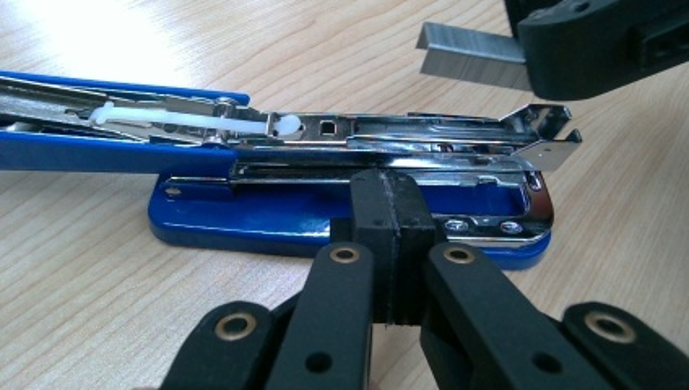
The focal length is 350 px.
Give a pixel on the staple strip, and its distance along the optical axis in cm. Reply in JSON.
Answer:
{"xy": [470, 52], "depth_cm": 8.6}

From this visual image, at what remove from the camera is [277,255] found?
4.54 inches

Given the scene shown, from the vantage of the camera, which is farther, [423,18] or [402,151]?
[423,18]

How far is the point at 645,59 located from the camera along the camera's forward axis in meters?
0.073

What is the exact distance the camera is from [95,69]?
15.8 centimetres

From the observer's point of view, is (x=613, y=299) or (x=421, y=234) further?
(x=613, y=299)

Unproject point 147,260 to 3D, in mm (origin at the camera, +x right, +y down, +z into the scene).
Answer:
(-62, 21, 111)

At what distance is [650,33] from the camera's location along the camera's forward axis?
0.228ft

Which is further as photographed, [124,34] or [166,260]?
[124,34]

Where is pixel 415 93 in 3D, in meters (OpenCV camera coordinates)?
(0.034, -0.049, 0.168)

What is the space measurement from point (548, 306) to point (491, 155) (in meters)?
0.053

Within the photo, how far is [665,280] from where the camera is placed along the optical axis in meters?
0.123

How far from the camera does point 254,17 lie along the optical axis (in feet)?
0.630

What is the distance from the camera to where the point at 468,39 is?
0.293ft

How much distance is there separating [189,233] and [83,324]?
0.122 feet

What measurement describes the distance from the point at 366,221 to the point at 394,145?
0.049 meters

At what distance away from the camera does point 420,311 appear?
0.061m

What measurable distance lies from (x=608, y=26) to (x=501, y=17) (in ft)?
0.557
